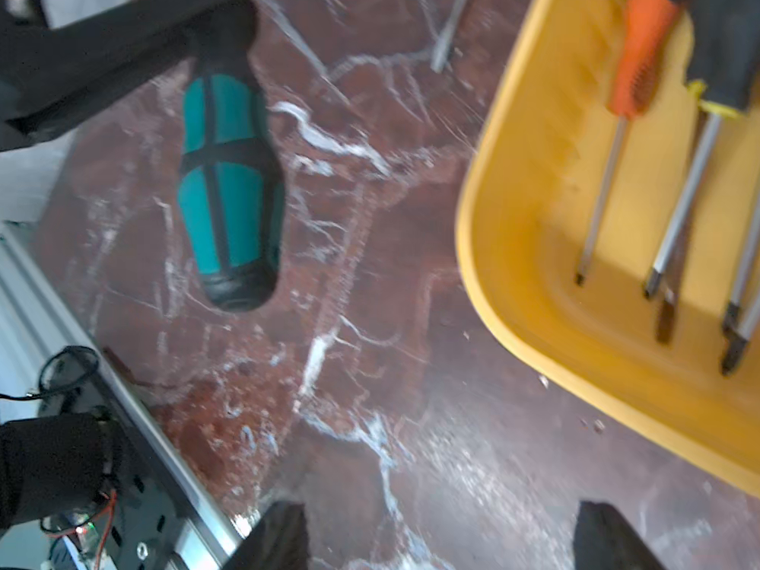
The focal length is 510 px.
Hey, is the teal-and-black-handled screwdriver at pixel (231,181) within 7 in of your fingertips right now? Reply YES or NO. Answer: YES
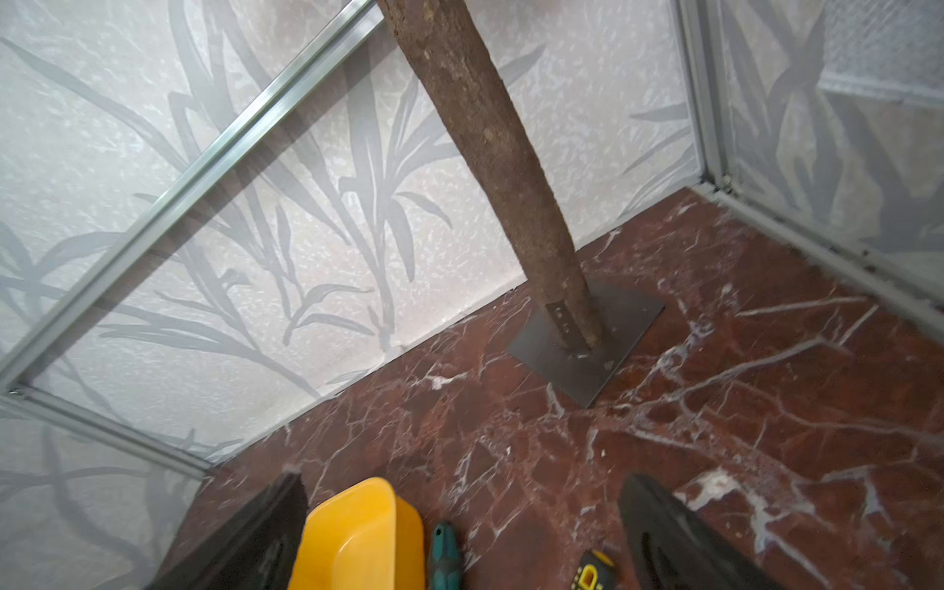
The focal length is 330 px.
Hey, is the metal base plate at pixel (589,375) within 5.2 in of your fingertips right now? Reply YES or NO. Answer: NO
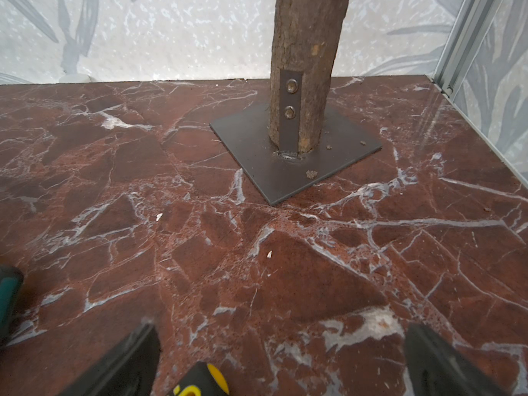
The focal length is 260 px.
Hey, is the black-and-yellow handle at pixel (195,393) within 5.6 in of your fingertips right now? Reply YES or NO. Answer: YES
